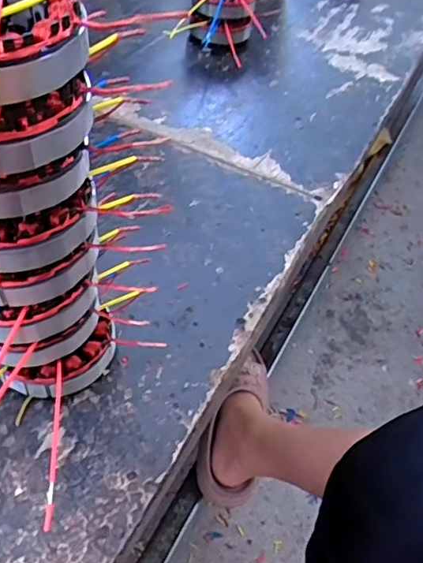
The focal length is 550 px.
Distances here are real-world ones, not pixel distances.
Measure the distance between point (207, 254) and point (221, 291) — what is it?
0.155 ft

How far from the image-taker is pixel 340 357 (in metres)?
1.097

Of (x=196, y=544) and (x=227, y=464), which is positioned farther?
(x=196, y=544)

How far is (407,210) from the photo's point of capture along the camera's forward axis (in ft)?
4.551

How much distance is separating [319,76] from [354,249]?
23.09 inches

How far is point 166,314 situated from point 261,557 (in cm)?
57.4

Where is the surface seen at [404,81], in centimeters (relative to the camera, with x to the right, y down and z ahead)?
(25.8, -26.8, 74.6)

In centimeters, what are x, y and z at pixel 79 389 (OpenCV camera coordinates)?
(-9.4, 7.7, 39.4)

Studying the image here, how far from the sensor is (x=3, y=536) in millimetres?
328

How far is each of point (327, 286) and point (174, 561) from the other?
629 mm

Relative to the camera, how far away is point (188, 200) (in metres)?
0.546

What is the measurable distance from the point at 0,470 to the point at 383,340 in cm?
90.9

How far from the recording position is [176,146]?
0.600 m

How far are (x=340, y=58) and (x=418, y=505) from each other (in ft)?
1.928

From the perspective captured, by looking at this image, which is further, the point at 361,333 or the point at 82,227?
the point at 361,333

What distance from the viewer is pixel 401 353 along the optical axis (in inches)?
43.55

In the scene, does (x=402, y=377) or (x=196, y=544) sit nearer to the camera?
(x=196, y=544)

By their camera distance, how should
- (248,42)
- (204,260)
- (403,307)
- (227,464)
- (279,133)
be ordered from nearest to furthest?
(204,260), (279,133), (227,464), (248,42), (403,307)

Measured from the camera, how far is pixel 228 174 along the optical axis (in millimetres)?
574

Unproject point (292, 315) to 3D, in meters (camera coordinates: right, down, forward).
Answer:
(0.142, 0.059, 0.978)

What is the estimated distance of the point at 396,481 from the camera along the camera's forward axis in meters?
0.522

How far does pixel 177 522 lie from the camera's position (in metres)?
0.730

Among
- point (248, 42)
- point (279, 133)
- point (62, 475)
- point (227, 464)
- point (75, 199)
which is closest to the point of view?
point (75, 199)
